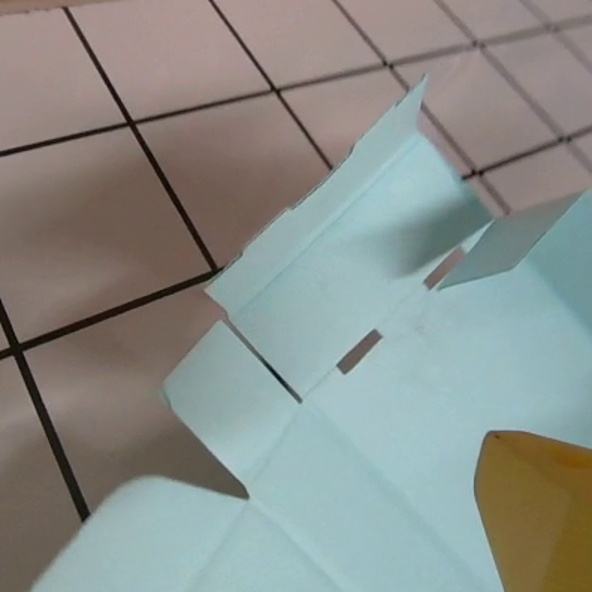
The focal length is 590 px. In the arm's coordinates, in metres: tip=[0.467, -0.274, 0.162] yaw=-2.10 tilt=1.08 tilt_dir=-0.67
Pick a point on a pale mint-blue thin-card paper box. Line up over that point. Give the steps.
Pale mint-blue thin-card paper box: pixel (549, 334)
Going straight down, the gripper lands at: (116, 563)
Gap right in the picture ≈ 0.152 m
Gap up in the picture ≈ 0.077 m
Picture right, in the arm's axes = (cos(yaw), sin(yaw)) = (cos(-2.10), sin(-2.10)) = (-0.505, -0.863)
Picture up, in the arm's axes = (-sin(yaw), cos(yaw)) = (0.863, -0.505)
Move = gap right · picture right + gap up · picture up = 0.152 · (-0.505, -0.863) + 0.077 · (0.863, -0.505) = (-0.010, -0.170) m
New position = tip + move = (0.467, -0.274) + (-0.010, -0.170) = (0.457, -0.444) m
Length of the move = √((-0.010)² + (-0.170)²) = 0.170 m
Already lined up (within 0.02 m)? 0.170 ≥ 0.02, so no
